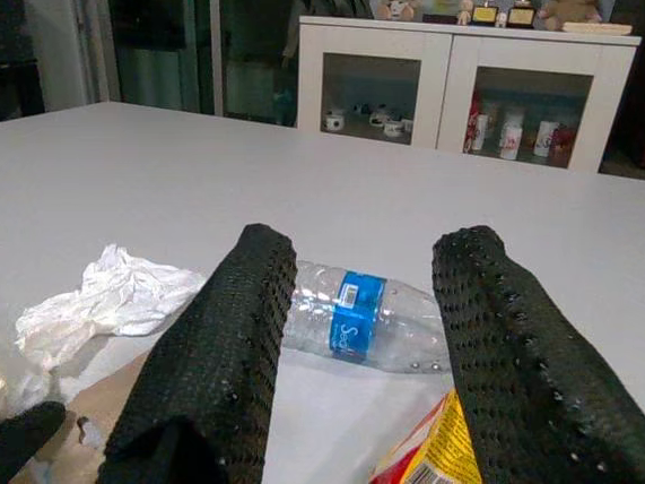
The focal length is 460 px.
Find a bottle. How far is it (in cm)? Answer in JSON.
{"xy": [371, 320], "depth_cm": 25.9}
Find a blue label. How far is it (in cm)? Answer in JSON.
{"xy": [360, 291], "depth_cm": 26.9}
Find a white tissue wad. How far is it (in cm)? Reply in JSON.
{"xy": [127, 294], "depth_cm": 29.8}
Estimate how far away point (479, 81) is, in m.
1.003
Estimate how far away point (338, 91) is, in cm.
111.2
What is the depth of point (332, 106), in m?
1.131
